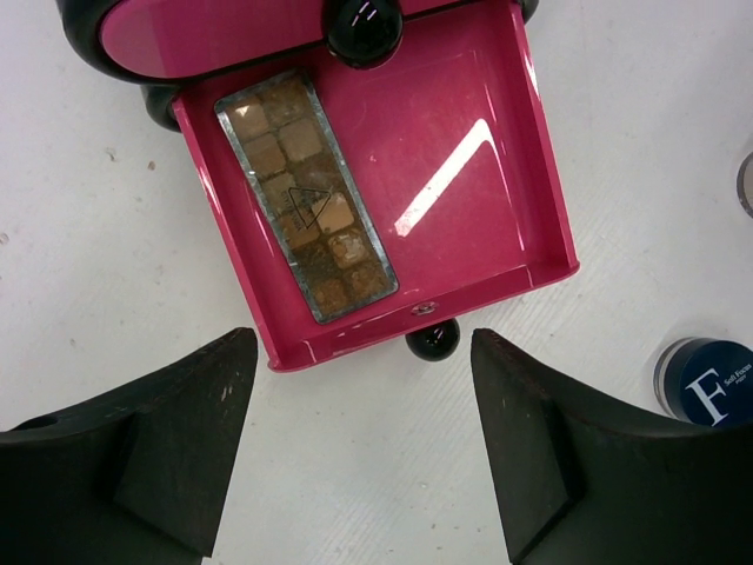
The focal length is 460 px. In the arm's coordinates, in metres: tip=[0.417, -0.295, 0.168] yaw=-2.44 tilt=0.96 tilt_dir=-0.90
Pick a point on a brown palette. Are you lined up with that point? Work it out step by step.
Brown palette: pixel (275, 126)
Spot straight below the gripper: (360, 332)
Error right in the picture ≈ -0.043 m
Error up in the picture ≈ 0.106 m
Picture right, in the arm's axes = (cos(yaw), sin(yaw)) = (cos(-2.44), sin(-2.44)) = (-0.764, -0.645)
Picture up, in the arm's axes = (-sin(yaw), cos(yaw)) = (0.645, -0.764)
Move = error right · picture right + error up · picture up = -0.043 · (-0.764, -0.645) + 0.106 · (0.645, -0.764) = (0.101, -0.053) m
Target = tip + move = (0.417, -0.295) + (0.101, -0.053) = (0.518, -0.348) m
Length of the move = √(0.101² + (-0.053)²) = 0.114 m
Lined up (within 0.02 m)? 0.114 ≥ 0.02, so no
